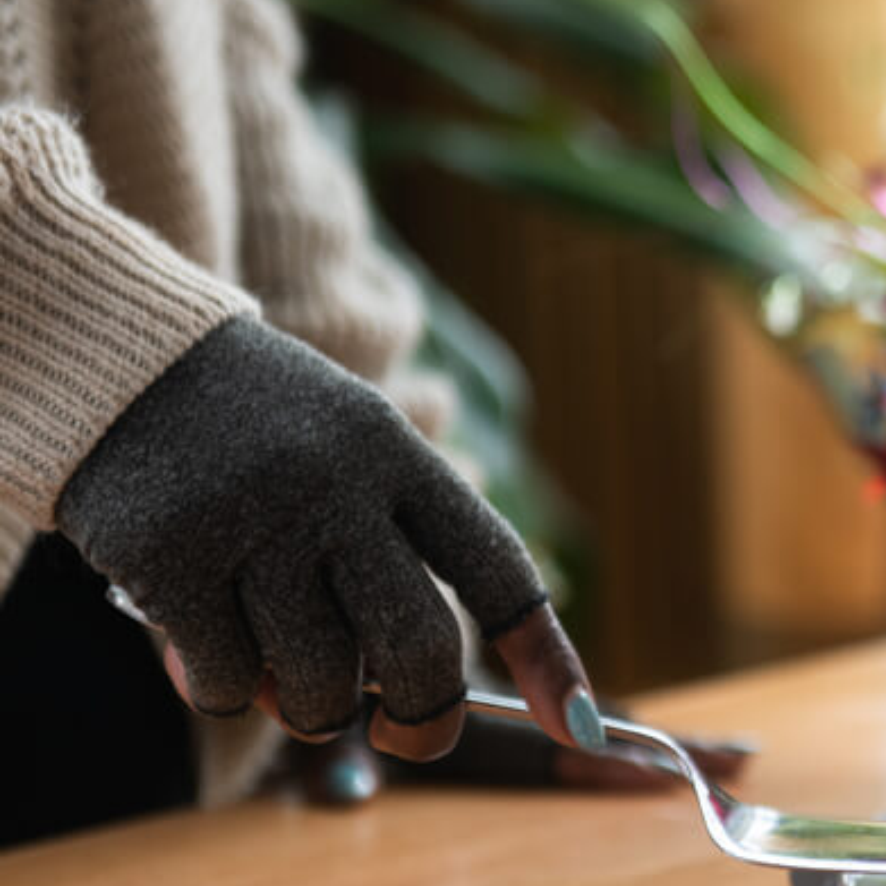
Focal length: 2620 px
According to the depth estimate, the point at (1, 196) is 25.0 inches from the camera.
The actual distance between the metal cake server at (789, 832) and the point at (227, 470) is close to 6.4 inches.
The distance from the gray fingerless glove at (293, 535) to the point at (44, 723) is 10.4 inches.
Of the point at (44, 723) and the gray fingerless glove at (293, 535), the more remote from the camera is the point at (44, 723).
